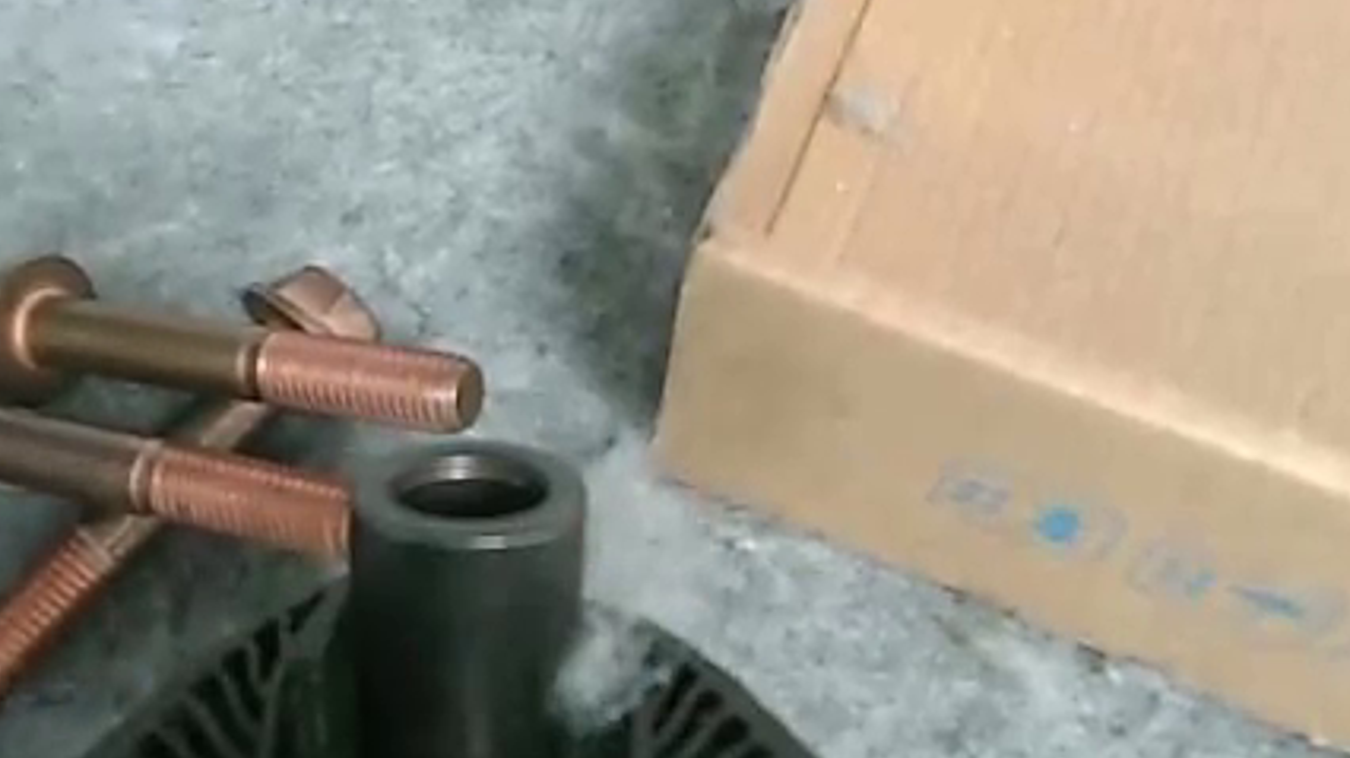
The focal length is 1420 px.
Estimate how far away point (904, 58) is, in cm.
22.5
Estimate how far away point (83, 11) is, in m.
0.23
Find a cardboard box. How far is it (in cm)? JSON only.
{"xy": [1205, 137], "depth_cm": 21.7}
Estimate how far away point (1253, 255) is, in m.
0.21
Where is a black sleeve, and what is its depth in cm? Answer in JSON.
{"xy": [461, 664], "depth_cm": 11.4}
